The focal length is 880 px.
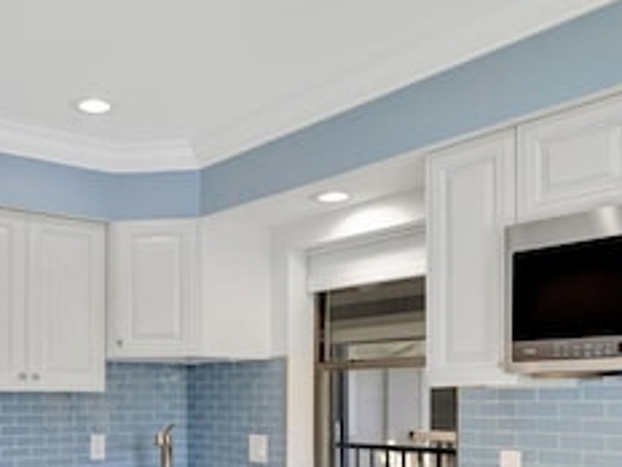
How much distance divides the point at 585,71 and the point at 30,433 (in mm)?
2729

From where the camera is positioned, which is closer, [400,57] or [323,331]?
[400,57]

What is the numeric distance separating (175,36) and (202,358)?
1.63m

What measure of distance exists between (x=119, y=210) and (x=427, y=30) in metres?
1.70

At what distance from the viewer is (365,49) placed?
2957 millimetres

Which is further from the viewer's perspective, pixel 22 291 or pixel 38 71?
pixel 22 291

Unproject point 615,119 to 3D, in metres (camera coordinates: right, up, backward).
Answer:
(0.78, 0.28, -2.49)

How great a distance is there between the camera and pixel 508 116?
2.69 metres

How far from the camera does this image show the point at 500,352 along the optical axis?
264cm

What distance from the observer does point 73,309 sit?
3765mm

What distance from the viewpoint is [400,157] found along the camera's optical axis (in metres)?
3.01

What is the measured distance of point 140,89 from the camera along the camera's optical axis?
3250 mm

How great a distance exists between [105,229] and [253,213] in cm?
69

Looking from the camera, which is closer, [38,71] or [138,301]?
[38,71]

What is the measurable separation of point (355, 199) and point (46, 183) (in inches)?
51.4

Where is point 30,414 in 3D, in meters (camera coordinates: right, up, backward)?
(-1.29, -0.83, -3.84)

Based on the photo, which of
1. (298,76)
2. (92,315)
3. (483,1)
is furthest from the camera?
(92,315)

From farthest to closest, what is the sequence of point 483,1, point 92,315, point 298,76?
1. point 92,315
2. point 298,76
3. point 483,1

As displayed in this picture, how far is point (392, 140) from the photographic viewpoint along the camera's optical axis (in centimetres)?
303

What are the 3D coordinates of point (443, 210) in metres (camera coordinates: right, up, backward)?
(0.40, 0.06, -2.87)

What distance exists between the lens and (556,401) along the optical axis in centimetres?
292

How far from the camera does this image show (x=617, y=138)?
2.47 meters

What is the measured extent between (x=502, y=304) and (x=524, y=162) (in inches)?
16.2
